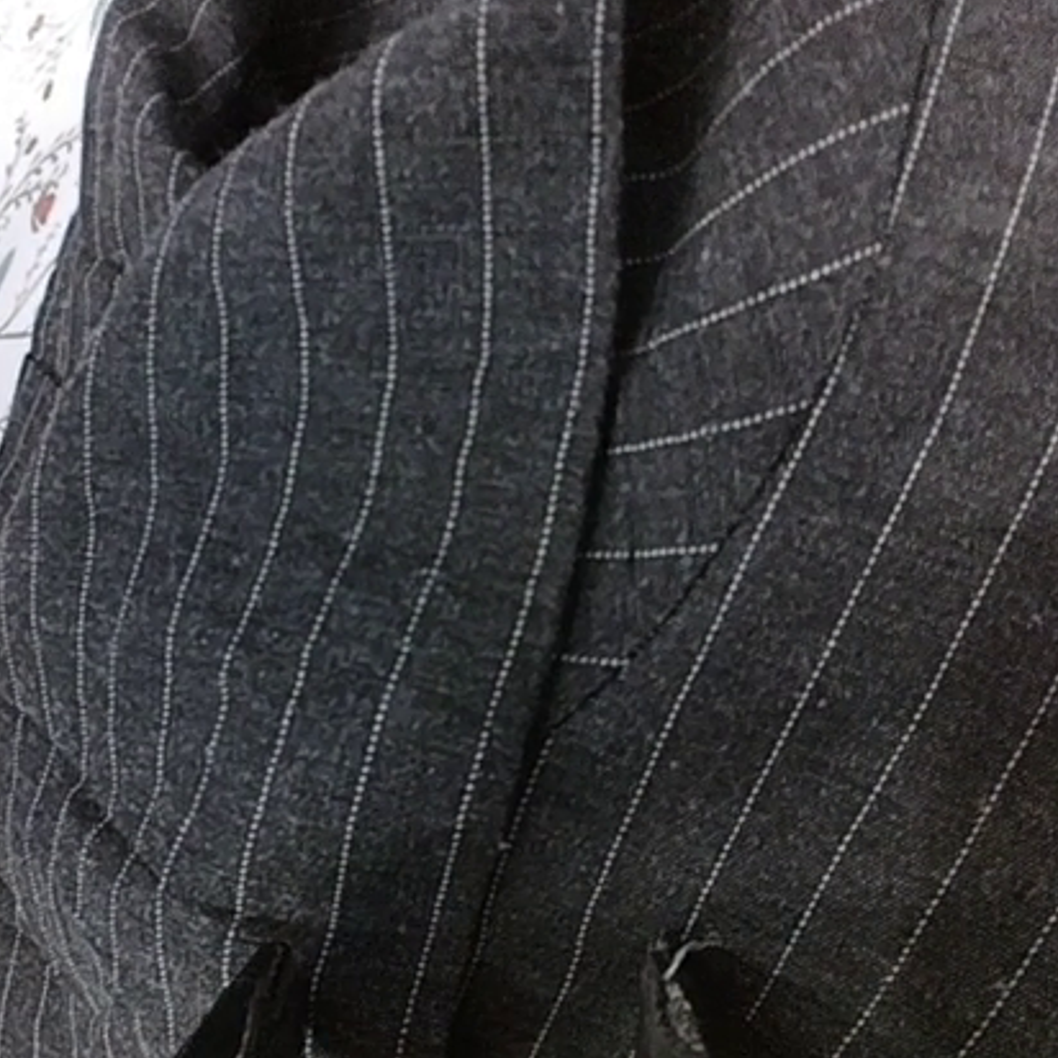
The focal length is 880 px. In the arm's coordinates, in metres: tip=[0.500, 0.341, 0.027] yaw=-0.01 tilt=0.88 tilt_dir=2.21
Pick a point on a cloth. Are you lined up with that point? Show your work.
Cloth: at (638, 463)
Going straight down, the gripper lands at: (467, 977)
Offset right in the picture ≈ 0.024 m
Offset up in the picture ≈ 0.056 m
Picture right, in the arm's axes = (cos(yaw), sin(yaw)) = (cos(-0.01), sin(-0.01)) = (1.000, -0.010)
Picture up, in the arm's axes = (-sin(yaw), cos(yaw)) = (0.010, 1.000)
Move = offset right · picture right + offset up · picture up = 0.024 · (1.000, -0.010) + 0.056 · (0.010, 1.000) = (0.025, 0.056) m
Goal = tip + move = (0.500, 0.341) + (0.025, 0.056) = (0.525, 0.397) m
Length of the move = √(0.025² + 0.056²) = 0.061 m
Lined up (within 0.02 m)? 0.061 ≥ 0.02, so no
